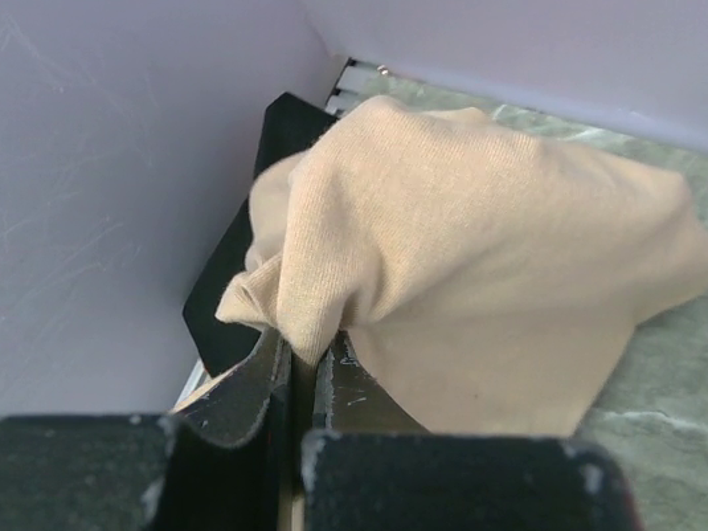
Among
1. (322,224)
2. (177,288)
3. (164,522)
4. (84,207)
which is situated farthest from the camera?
(177,288)

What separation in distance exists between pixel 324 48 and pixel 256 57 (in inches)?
3.45

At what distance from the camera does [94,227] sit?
327mm

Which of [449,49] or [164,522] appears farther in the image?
[449,49]

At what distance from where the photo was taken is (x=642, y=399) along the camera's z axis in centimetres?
30.2

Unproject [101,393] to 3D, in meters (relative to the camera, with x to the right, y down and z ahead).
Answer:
(-0.192, 0.097, 0.384)

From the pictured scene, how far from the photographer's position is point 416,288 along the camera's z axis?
0.135m

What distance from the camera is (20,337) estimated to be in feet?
1.020

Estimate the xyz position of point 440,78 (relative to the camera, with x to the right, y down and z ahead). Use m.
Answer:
(0.067, -0.145, 0.405)

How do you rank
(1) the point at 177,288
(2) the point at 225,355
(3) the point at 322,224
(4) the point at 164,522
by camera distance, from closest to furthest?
(4) the point at 164,522
(3) the point at 322,224
(2) the point at 225,355
(1) the point at 177,288

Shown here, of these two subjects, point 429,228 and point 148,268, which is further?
point 148,268

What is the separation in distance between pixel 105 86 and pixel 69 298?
0.137m

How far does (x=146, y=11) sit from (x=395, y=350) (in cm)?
26.9

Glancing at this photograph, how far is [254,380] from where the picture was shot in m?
0.094

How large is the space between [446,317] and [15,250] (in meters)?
0.262

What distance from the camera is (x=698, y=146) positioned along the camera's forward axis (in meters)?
0.325

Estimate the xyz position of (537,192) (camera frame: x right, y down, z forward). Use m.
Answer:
(0.049, -0.019, 0.139)

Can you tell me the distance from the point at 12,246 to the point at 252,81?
20.7 cm

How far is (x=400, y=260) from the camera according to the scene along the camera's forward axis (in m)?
0.132

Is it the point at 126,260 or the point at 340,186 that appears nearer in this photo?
the point at 340,186

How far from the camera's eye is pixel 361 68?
0.450 meters

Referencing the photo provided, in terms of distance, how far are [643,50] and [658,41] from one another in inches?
0.41

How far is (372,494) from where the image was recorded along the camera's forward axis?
31mm
